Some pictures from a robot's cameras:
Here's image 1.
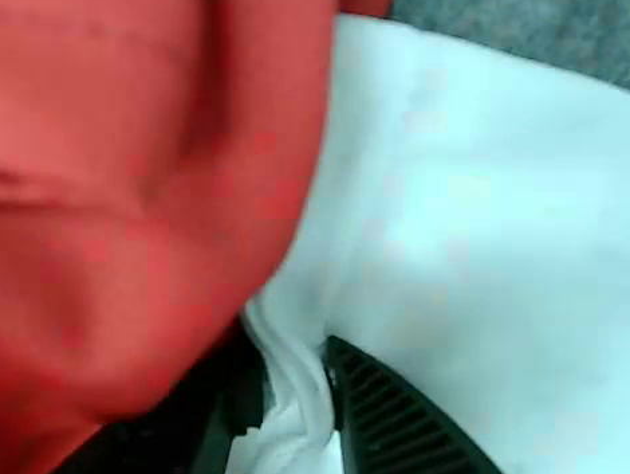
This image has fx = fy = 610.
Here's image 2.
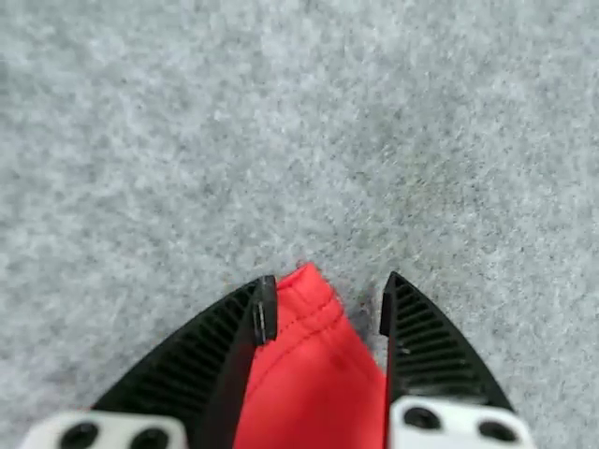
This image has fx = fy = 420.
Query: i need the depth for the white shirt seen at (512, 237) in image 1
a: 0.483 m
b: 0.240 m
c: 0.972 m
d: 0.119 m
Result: d
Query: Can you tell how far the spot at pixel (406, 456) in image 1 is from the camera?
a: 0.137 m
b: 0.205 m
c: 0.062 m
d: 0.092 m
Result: d
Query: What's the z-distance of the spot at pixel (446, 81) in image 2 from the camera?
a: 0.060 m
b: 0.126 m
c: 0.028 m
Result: b
